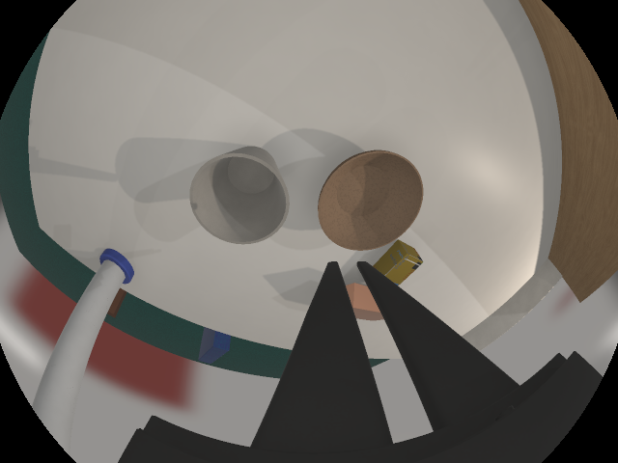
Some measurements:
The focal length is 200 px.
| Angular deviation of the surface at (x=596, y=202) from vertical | 0° |
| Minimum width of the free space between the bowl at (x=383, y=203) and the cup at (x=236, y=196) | 4.0 cm |
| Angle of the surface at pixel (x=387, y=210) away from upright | 49° |
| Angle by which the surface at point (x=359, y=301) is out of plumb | 25° |
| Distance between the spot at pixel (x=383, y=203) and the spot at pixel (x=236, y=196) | 20.0 cm |
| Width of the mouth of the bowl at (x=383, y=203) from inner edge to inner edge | 13.3 cm |
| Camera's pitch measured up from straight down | 37° |
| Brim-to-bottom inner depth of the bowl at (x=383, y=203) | 4.0 cm |
